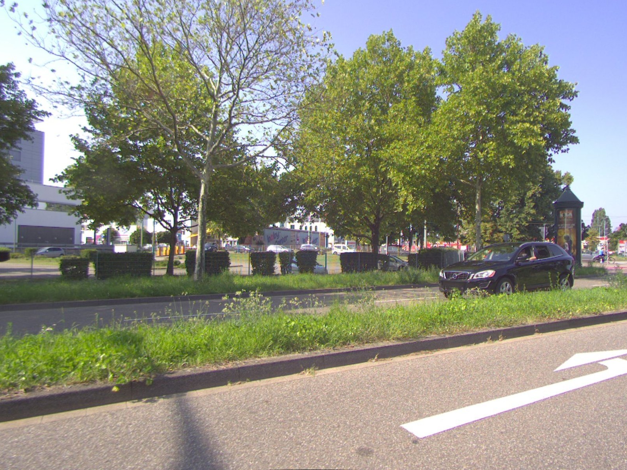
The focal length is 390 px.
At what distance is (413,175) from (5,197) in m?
20.2

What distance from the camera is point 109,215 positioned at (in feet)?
73.8

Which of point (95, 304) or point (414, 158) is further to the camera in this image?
point (414, 158)

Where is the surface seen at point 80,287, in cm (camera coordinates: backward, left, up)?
(-1085, 654, -142)

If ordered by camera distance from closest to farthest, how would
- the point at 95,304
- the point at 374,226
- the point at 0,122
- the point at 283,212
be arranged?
the point at 95,304
the point at 0,122
the point at 283,212
the point at 374,226

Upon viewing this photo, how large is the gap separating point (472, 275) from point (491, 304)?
12.8ft

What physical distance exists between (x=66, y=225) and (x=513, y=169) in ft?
233

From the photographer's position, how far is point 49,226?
64081 millimetres

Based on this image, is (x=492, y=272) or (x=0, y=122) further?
(x=0, y=122)

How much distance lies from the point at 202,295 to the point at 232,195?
37.9 ft

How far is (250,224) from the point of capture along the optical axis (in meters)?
23.8

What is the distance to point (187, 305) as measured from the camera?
9.80 m

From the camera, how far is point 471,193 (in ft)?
80.4

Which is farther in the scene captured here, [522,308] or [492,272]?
[492,272]

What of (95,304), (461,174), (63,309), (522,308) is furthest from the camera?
(461,174)

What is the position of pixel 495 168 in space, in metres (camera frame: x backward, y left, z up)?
(-22.68, -10.72, 3.77)

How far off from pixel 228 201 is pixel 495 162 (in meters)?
15.2

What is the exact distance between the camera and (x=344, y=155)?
22.4 meters

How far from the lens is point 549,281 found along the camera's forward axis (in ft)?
27.0

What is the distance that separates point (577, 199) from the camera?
24487 millimetres

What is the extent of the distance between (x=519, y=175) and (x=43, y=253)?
1928 inches

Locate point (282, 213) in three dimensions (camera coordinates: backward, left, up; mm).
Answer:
(-27382, 2186, 1455)

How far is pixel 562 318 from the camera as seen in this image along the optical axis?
6864 mm
